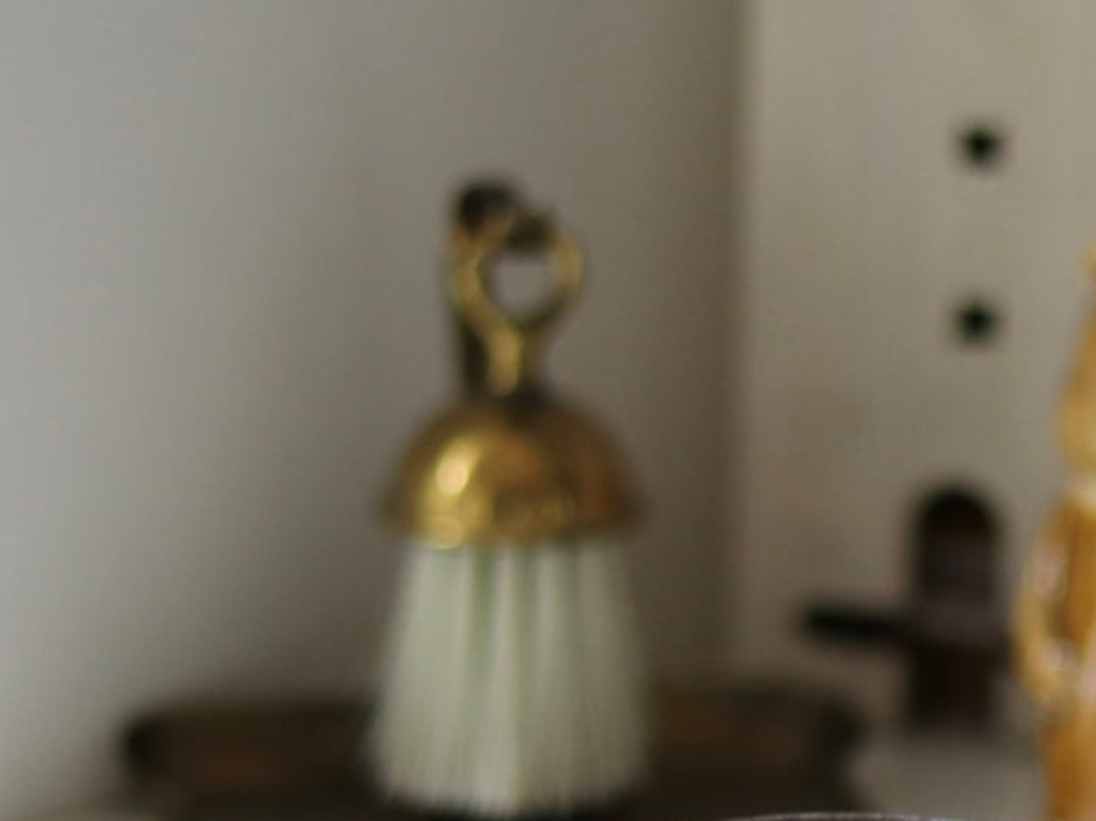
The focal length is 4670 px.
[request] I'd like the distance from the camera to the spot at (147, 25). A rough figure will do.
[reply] 100 cm
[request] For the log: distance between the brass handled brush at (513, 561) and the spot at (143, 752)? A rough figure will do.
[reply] 10 cm
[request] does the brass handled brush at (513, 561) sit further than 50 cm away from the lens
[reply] Yes
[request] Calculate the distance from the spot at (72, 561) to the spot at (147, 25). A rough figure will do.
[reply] 12 cm
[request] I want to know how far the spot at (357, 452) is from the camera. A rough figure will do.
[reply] 108 cm
